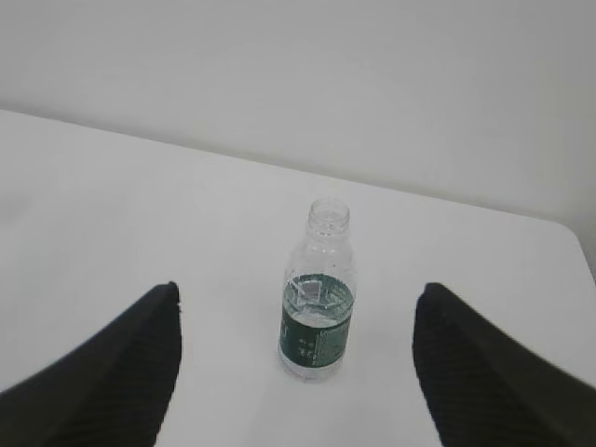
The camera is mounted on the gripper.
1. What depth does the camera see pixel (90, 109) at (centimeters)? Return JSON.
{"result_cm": 71.8}
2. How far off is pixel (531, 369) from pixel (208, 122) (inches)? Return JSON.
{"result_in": 25.5}
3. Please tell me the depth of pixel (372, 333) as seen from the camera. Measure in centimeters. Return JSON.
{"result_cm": 45.0}
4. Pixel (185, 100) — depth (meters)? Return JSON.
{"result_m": 0.669}
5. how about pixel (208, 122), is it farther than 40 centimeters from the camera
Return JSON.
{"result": true}
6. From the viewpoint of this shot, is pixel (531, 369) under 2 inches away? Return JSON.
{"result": false}
